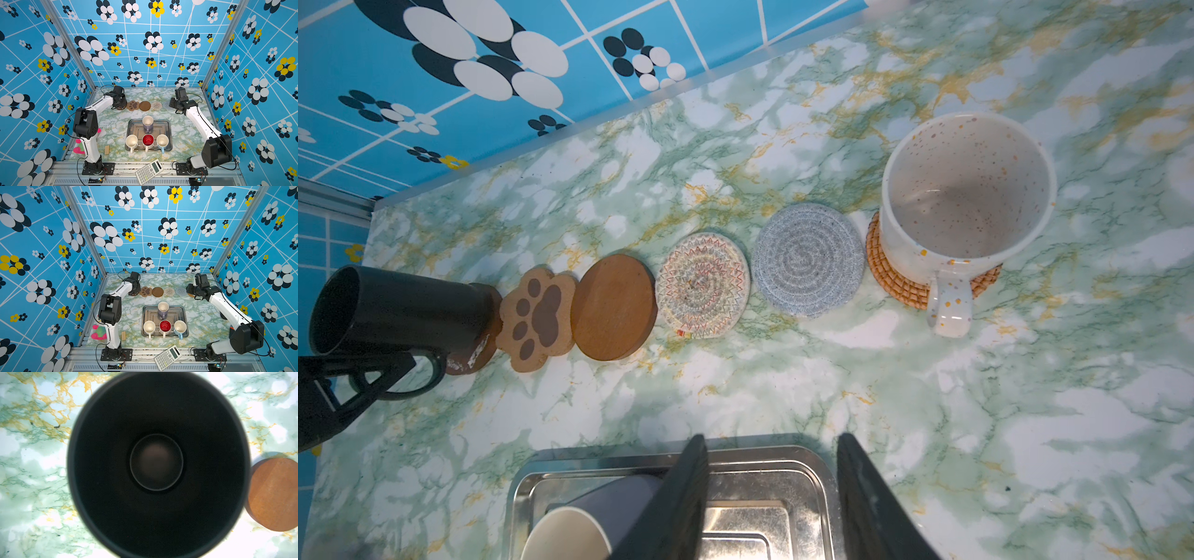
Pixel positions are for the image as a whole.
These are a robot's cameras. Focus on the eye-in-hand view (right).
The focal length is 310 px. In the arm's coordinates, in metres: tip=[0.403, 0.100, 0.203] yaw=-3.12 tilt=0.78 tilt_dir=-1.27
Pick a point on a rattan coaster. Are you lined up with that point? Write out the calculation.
Rattan coaster: at (887, 276)
Spot straight below the gripper: (822, 399)
Offset right in the picture ≈ 0.062 m
Offset up in the picture ≈ 0.097 m
Picture right, in the arm's axes = (cos(yaw), sin(yaw)) = (cos(-3.12), sin(-3.12)) = (-1.000, -0.022)
Picture up, in the arm's axes = (-sin(yaw), cos(yaw)) = (0.022, -1.000)
Move = offset right × picture right + offset up × picture up = 0.062 × (-1.000, -0.022) + 0.097 × (0.022, -1.000) = (-0.060, -0.098) m
New position = tip + move = (0.403, 0.100) + (-0.060, -0.098) = (0.343, 0.002) m
Length of the move = √((-0.060)² + (-0.098)²) = 0.115 m
Lined up (within 0.02 m)? 0.115 ≥ 0.02, so no
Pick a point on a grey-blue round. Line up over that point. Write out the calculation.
Grey-blue round: at (809, 259)
Spot straight below the gripper: (822, 399)
Offset right in the picture ≈ -0.004 m
Offset up in the picture ≈ 0.117 m
Picture right, in the arm's axes = (cos(yaw), sin(yaw)) = (cos(-3.12), sin(-3.12)) = (-1.000, -0.022)
Picture up, in the arm's axes = (-sin(yaw), cos(yaw)) = (0.022, -1.000)
Move = offset right × picture right + offset up × picture up = -0.004 × (-1.000, -0.022) + 0.117 × (0.022, -1.000) = (0.007, -0.117) m
New position = tip + move = (0.403, 0.100) + (0.007, -0.117) = (0.410, -0.017) m
Length of the move = √(0.007² + (-0.117)²) = 0.117 m
Already lined up (within 0.02 m)? 0.117 ≥ 0.02, so no
